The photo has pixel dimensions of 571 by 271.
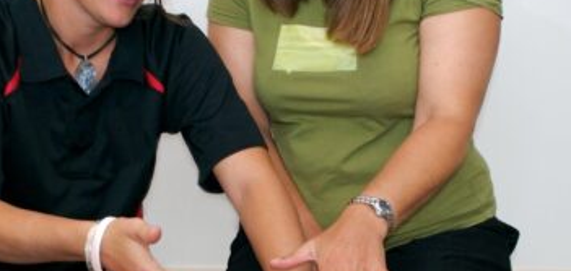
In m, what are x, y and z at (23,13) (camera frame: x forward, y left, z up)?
(1.75, 0.41, 0.19)

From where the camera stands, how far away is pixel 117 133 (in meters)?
1.78

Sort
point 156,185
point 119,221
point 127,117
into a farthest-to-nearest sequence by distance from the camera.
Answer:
point 156,185 > point 127,117 > point 119,221

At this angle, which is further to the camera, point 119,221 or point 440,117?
point 440,117

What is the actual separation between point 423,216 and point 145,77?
1.79 feet

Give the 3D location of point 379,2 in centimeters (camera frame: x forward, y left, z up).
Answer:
(193, -16, 23)

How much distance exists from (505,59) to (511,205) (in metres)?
0.38

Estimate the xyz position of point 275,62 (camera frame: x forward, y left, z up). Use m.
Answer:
(2.00, 0.02, 0.13)

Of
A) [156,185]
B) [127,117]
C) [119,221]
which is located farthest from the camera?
[156,185]

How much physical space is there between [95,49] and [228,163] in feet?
0.91

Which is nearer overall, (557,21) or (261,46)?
(261,46)

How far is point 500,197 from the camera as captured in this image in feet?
9.66

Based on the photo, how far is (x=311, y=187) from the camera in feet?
6.65

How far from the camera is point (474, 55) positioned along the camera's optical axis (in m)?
1.92

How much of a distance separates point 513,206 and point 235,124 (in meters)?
1.35

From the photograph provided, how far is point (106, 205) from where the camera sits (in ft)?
5.81

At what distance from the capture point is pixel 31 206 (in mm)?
1755

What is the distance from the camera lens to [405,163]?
1844 millimetres

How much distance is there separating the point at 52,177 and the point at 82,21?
25cm

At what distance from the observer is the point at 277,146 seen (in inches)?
83.0

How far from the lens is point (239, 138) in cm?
179

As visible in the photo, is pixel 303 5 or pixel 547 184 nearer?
pixel 303 5

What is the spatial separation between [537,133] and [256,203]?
4.49 ft
